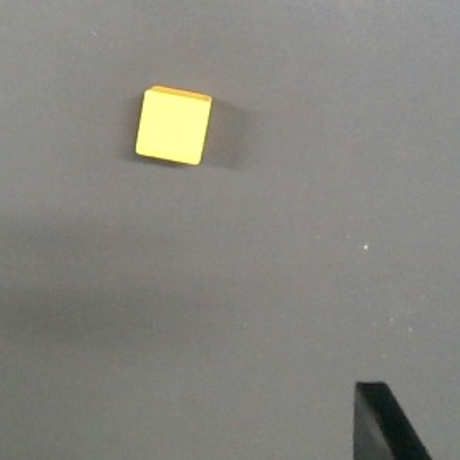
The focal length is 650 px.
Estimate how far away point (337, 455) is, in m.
0.588
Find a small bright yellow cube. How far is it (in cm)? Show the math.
Location: (175, 118)
Opposite edges: (166, 160), (179, 90)
Apparent size = √((179 − 166)² + (160 − 90)²) = 71 px
Real size ≈ 5.4 cm
Distance from the camera = focal length × real size / apparent size = 650 × 5.4 / 71 = 49.4 cm
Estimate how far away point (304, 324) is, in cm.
56.5
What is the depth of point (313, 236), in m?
0.550
